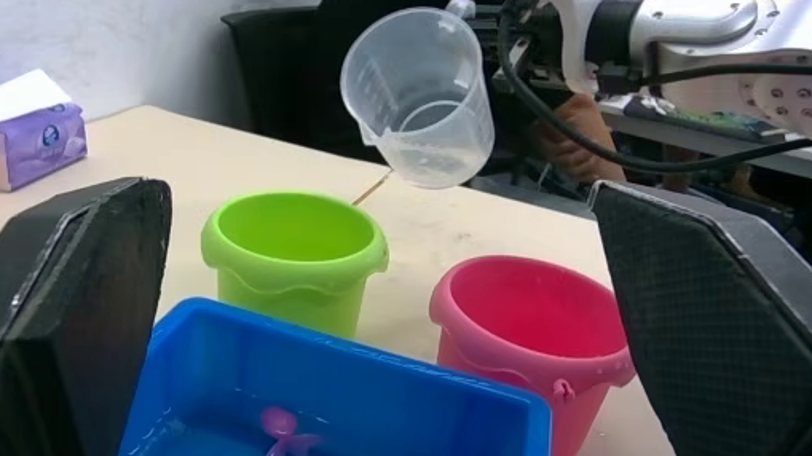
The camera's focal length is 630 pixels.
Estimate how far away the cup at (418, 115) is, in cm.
43.2
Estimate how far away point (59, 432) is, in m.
0.06
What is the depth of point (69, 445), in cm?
6.5
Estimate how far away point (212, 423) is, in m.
0.33
